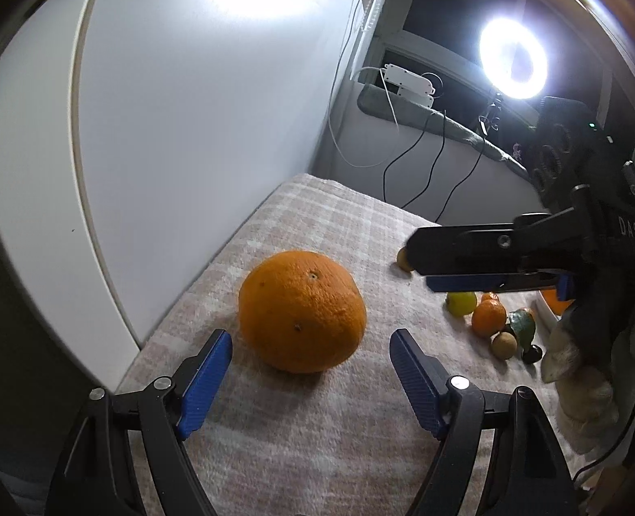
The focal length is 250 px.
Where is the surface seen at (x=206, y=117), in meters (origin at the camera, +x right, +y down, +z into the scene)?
(-0.067, -0.087, 0.126)

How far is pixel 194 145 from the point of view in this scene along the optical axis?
0.421 feet

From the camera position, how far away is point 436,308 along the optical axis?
0.22 metres

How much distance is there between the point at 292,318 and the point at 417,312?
0.14m

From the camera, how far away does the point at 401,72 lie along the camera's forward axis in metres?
0.48

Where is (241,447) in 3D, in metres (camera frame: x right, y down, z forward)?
(-0.037, 0.093, 0.094)

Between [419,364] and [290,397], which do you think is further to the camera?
[290,397]

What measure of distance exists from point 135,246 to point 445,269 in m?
0.15

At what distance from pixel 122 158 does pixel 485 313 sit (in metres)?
0.29

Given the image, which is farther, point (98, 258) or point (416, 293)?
point (416, 293)

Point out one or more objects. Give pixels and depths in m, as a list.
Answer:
- large orange (301, 311): 0.116 m
- checked cloth (316, 443): 0.105 m

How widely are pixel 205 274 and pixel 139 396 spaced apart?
129 mm

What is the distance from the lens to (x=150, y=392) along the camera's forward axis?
6.2 centimetres

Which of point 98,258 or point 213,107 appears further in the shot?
point 213,107

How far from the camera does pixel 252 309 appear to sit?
12.0 cm

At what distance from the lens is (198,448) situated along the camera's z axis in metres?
0.09

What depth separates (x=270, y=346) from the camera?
0.12m

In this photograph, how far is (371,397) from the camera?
13.5 cm
